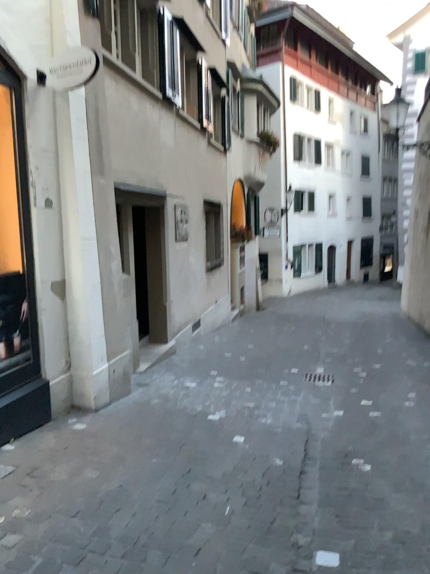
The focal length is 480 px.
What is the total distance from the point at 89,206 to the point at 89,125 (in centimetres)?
70

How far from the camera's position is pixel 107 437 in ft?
11.4

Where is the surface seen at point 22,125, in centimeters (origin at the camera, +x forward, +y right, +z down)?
(351, -142, -115)

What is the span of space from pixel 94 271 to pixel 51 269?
367 mm

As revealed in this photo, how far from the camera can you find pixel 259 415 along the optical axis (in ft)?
13.7

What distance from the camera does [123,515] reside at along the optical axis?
239cm

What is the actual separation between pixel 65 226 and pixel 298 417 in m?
2.57

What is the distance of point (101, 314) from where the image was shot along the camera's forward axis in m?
4.18

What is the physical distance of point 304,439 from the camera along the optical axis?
3.62m

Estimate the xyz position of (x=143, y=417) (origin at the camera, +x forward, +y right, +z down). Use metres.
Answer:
(3.97, -0.59, 1.14)

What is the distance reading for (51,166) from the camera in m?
3.85

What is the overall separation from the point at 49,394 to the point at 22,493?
4.20ft

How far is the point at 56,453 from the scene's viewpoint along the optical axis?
3148mm

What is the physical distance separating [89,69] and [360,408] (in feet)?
11.9

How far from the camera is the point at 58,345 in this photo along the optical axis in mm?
3945

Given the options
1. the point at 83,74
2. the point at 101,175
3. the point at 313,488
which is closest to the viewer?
the point at 313,488

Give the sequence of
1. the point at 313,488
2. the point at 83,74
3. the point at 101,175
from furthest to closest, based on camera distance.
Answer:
the point at 101,175 > the point at 83,74 > the point at 313,488

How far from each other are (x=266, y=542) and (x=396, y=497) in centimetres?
90

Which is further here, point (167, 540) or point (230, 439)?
point (230, 439)

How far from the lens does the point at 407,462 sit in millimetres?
3193

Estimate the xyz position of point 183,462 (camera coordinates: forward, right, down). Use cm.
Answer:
(311, -20, 118)

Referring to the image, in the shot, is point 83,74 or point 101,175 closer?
point 83,74
